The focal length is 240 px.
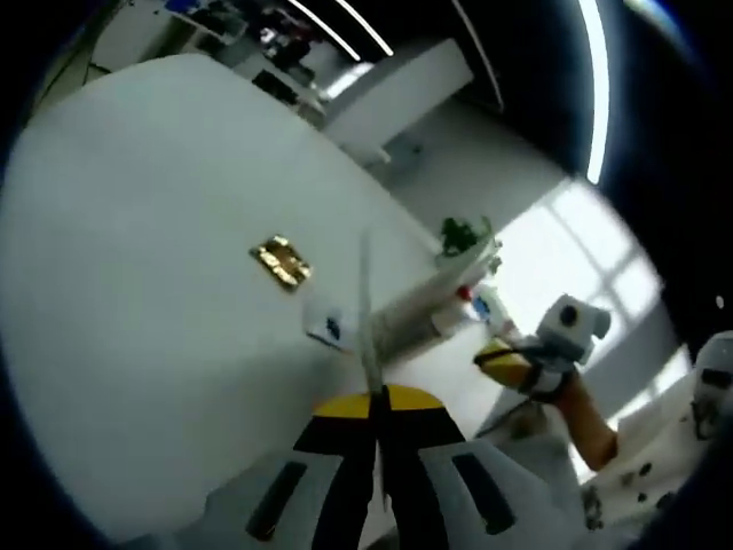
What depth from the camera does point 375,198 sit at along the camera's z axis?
2.989 ft

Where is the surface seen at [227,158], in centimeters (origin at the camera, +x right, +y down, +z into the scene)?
(-20.4, -16.2, 27.1)

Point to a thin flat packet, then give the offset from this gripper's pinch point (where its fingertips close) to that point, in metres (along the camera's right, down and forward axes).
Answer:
[332,325], offset (-0.039, 0.004, 0.129)

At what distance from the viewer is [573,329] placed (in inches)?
7.75

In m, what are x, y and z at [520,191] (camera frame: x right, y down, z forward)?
(1.714, -0.950, 2.322)

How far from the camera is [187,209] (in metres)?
0.17

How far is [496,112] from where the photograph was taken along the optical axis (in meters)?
2.63

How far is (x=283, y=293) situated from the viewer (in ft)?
0.74

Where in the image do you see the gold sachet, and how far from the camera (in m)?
[281, 262], 0.247 m

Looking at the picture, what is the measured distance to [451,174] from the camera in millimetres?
2841

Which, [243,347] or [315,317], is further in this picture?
[315,317]

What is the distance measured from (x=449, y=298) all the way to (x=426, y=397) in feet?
0.61

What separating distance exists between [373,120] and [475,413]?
305.9cm

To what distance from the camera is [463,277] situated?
247 mm

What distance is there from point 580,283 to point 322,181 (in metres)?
2.57

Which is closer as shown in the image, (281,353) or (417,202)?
(281,353)

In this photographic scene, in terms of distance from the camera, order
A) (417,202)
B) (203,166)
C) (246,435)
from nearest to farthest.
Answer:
(246,435), (203,166), (417,202)

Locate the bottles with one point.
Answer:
(470, 304)

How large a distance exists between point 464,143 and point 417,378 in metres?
3.37

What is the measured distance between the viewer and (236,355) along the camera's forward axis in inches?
5.71
